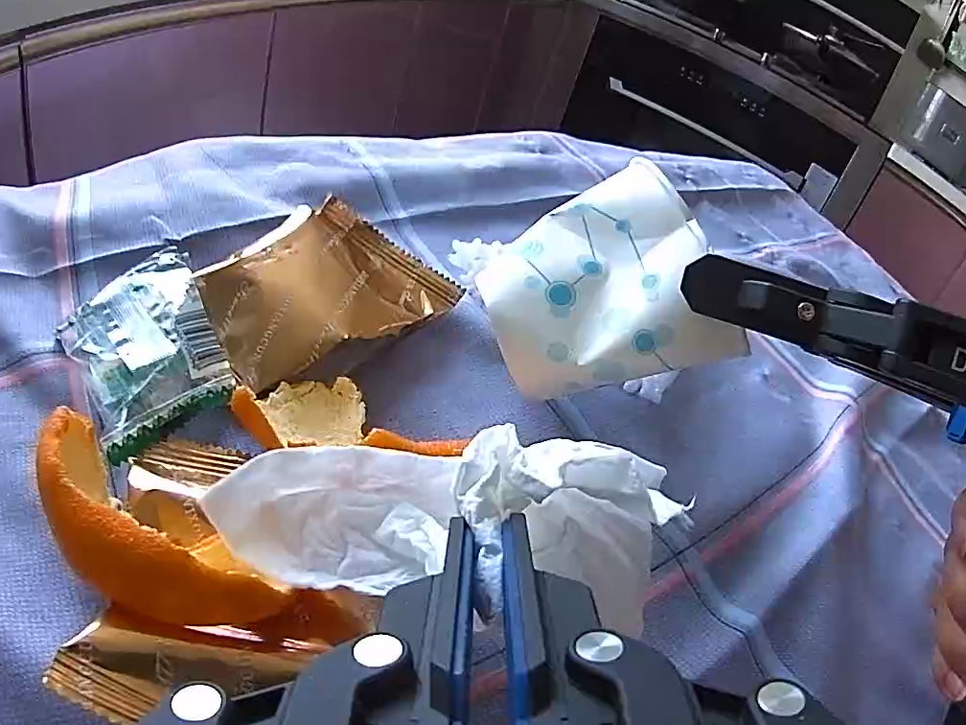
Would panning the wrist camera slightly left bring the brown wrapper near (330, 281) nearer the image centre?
yes
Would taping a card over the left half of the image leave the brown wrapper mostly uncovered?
no
